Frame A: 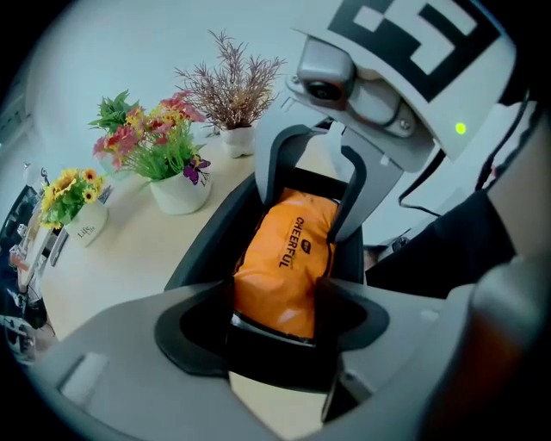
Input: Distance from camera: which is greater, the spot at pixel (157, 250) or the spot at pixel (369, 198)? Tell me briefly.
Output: The spot at pixel (157, 250) is the more distant one.
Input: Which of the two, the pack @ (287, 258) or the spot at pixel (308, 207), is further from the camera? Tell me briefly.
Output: The spot at pixel (308, 207).
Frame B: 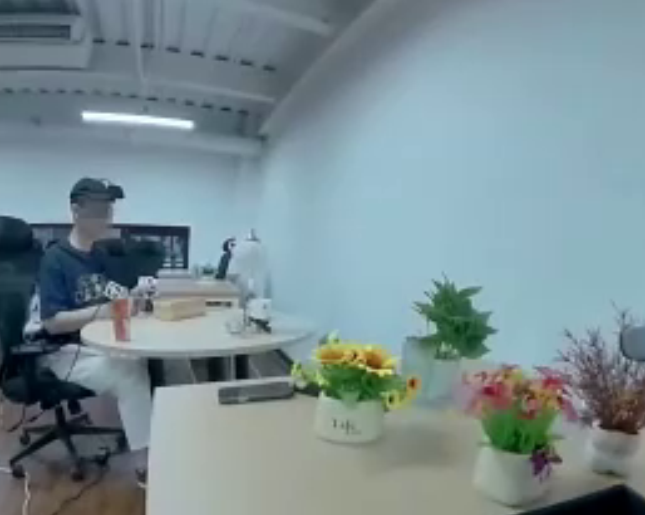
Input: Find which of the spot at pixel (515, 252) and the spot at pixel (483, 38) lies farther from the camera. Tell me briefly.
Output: the spot at pixel (483, 38)
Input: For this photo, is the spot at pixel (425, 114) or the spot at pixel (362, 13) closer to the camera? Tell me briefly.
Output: Looks like the spot at pixel (425, 114).
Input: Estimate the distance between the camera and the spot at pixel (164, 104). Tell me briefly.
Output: It's 500.5 centimetres away.
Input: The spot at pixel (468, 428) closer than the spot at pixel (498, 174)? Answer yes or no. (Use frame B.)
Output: yes
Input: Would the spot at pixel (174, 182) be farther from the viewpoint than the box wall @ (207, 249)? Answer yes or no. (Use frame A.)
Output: yes
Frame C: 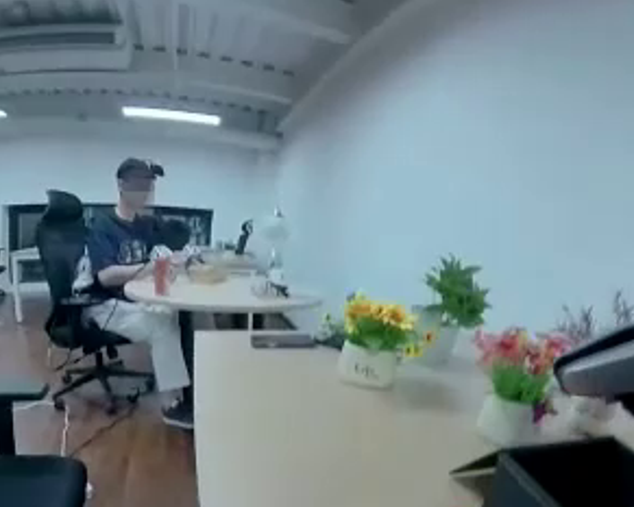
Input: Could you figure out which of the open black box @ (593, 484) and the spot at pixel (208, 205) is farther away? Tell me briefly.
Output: The spot at pixel (208, 205) is further away.
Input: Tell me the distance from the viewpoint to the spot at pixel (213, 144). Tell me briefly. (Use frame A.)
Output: Looks like 39.1 centimetres.
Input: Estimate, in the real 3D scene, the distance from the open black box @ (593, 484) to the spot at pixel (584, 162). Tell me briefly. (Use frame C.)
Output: Roughly 111.5 centimetres.
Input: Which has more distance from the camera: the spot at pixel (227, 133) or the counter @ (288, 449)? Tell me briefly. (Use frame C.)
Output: The spot at pixel (227, 133) is deeper.
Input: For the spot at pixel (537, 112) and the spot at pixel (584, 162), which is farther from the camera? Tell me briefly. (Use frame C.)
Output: The spot at pixel (537, 112), I'd say.
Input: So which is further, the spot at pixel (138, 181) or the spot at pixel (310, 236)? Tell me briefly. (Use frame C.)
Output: The spot at pixel (310, 236) is the more distant one.
